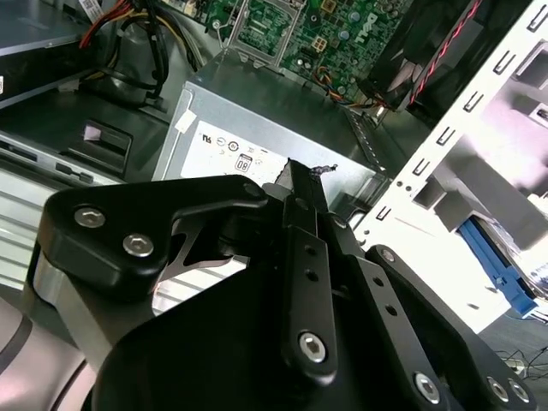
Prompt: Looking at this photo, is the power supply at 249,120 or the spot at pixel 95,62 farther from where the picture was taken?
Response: The spot at pixel 95,62 is further away.

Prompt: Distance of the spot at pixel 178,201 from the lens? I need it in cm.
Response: Its depth is about 9.1 cm.

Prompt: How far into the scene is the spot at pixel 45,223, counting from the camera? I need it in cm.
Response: About 6.9 cm.

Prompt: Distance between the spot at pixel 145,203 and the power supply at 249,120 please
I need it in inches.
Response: roughly 5.1 in

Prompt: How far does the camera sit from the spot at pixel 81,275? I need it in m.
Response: Roughly 0.069 m from the viewpoint.

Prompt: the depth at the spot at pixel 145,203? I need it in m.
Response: Approximately 0.085 m.

